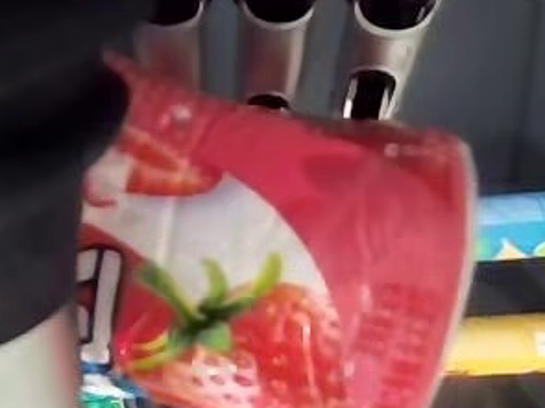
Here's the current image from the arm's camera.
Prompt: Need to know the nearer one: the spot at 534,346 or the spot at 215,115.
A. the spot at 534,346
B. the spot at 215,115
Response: B. the spot at 215,115

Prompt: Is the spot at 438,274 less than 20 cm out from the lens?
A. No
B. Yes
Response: B. Yes

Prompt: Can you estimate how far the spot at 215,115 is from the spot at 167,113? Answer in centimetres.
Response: 0.8 cm.

